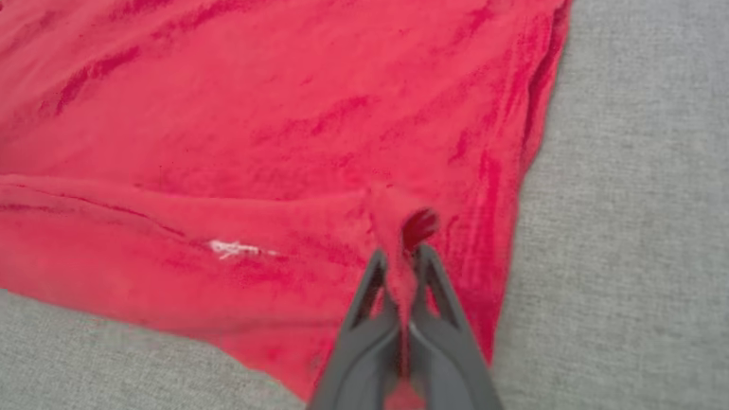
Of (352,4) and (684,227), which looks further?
(352,4)

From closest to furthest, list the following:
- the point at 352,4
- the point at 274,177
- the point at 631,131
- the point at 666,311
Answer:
the point at 666,311
the point at 631,131
the point at 274,177
the point at 352,4

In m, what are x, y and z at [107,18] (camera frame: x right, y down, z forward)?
(-0.170, -0.123, 0.321)

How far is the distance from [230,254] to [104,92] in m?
0.168

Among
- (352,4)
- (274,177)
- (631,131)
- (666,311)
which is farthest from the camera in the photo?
(352,4)

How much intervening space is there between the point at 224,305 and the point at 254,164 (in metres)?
0.070

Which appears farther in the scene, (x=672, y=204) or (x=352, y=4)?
(x=352, y=4)

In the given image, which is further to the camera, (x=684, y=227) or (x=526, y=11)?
(x=526, y=11)

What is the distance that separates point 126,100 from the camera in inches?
10.71

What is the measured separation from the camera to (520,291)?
156 millimetres

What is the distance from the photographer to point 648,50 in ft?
0.637

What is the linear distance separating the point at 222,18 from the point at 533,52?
0.611 feet

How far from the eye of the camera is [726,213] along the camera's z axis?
0.490ft

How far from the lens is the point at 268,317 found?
0.546 ft

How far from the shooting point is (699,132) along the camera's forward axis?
16.7cm

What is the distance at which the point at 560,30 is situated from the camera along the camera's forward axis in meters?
0.210

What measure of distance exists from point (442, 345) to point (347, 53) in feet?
0.638

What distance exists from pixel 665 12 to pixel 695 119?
65mm

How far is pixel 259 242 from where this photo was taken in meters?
0.173

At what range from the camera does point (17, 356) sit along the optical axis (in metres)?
0.213

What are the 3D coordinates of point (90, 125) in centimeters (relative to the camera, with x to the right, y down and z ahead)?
(-15.3, -4.4, 27.0)

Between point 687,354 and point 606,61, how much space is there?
12.7cm

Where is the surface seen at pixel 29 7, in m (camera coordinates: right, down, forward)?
(-0.251, -0.149, 0.365)
